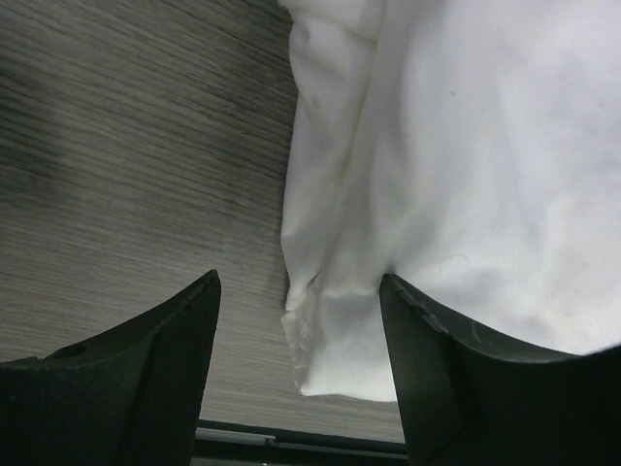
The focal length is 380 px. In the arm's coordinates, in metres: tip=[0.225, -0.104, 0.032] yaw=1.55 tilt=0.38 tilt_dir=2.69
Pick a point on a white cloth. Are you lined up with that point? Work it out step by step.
White cloth: pixel (456, 162)
Where the gripper would land: (298, 265)
Error right in the picture ≈ 0.048 m
Error up in the picture ≈ 0.051 m
Picture right, in the arm's axes = (cos(yaw), sin(yaw)) = (cos(1.55), sin(1.55)) = (0.021, 1.000)
Picture up, in the arm's axes = (-sin(yaw), cos(yaw)) = (-1.000, 0.021)
Move = error right × picture right + error up × picture up = 0.048 × (0.021, 1.000) + 0.051 × (-1.000, 0.021) = (-0.050, 0.049) m
Target = tip + move = (0.225, -0.104) + (-0.050, 0.049) = (0.175, -0.055) m
Distance to move = √((-0.050)² + 0.049²) = 0.070 m
Lined up (within 0.02 m)? 0.070 ≥ 0.02, so no
